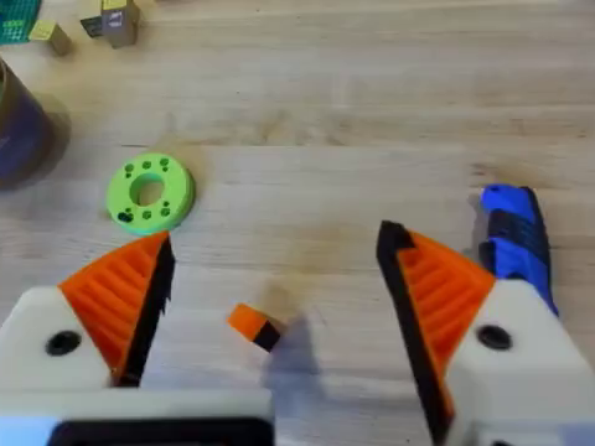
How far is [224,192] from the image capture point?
1.541 ft

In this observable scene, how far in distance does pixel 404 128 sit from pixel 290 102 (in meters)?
0.13

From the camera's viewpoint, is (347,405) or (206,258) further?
(206,258)

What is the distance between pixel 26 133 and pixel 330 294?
35.5 cm

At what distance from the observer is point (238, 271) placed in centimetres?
43.8

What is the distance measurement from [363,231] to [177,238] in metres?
0.19

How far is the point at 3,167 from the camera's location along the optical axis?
17.83 inches

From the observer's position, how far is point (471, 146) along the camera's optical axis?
0.47 meters

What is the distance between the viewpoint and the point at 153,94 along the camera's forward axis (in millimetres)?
524

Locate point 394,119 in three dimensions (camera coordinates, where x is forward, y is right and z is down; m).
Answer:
(0.483, 0.101, -0.109)

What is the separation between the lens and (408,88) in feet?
1.62

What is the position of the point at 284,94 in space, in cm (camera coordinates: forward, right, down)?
(50.7, -1.5, -14.4)

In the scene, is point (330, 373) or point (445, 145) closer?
point (330, 373)

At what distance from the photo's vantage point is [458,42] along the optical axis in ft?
1.68

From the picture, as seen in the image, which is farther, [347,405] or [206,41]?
[206,41]

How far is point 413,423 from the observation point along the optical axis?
38.1cm

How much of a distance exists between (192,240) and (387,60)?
29.3cm
